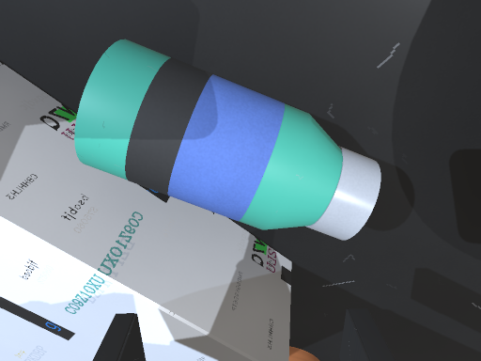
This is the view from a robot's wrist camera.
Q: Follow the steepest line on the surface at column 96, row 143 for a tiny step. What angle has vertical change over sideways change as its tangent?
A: About 1 deg.
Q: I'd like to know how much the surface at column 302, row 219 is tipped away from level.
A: About 29 deg.
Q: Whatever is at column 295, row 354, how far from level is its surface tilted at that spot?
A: About 90 deg.
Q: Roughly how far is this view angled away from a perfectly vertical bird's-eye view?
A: About 36 deg.
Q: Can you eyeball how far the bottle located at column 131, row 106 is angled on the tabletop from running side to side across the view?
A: About 20 deg.
